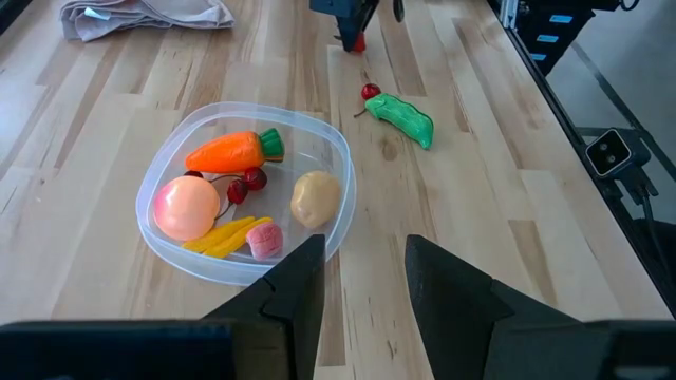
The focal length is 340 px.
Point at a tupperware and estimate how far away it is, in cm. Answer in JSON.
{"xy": [318, 149], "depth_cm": 38.5}
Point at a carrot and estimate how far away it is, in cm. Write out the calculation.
Pixel: (238, 152)
Edges: (185, 162), (282, 143)
Apparent span = √((282 - 185)² + (162 - 143)²) = 99 px
Physical span ≈ 9.2 cm
Depth = focal length · physical span / apparent span = 340 · 9.2 / 99 = 31.6 cm
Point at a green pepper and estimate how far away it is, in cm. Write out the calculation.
Pixel: (388, 109)
Edges: (372, 97), (432, 135)
Apparent span = √((432 - 372)² + (135 - 97)²) = 71 px
Physical span ≈ 8.8 cm
Depth = focal length · physical span / apparent span = 340 · 8.8 / 71 = 42.1 cm
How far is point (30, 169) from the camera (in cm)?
32.5
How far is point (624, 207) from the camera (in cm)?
38.7
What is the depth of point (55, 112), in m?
0.368
